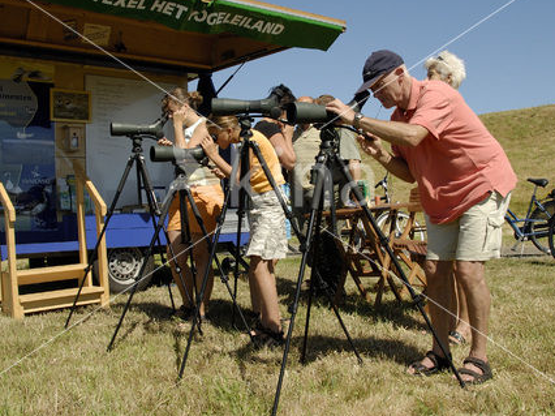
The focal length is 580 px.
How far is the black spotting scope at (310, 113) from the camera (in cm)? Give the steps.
Endpoints: (285, 115), (335, 115)
Actual size ≈ 24.5 cm
Size in pixels = 335 − 285 = 50 px
Distance from the camera = focal length × actual size ÷ size in pixels = 580 × 24.5 ÷ 50 = 284.2 cm
